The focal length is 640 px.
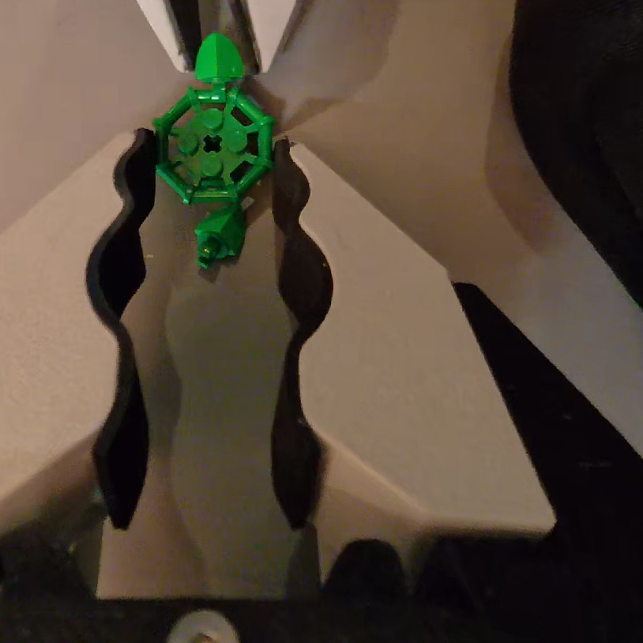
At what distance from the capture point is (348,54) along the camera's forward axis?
0.15 m

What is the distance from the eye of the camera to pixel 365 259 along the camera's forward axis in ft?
0.33

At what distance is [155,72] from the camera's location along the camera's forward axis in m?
0.15

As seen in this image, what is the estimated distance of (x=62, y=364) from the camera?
78 mm

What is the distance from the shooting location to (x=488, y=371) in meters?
0.09

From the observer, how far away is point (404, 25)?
156 mm

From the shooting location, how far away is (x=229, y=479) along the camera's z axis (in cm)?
14.6

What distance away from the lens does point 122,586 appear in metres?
0.14

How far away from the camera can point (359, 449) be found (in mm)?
75

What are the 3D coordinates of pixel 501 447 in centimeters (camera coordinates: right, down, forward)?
(1.9, 1.3, 7.9)
